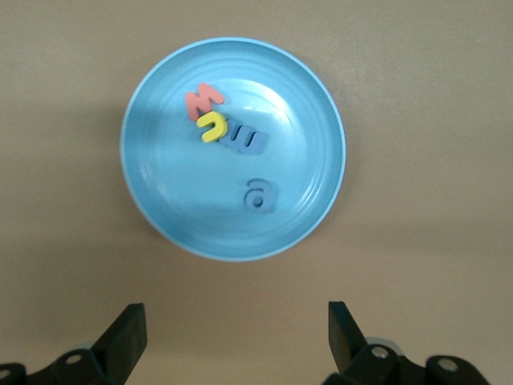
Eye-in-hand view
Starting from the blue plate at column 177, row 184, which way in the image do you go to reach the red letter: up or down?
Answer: up
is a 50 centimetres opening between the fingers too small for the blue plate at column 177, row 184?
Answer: no
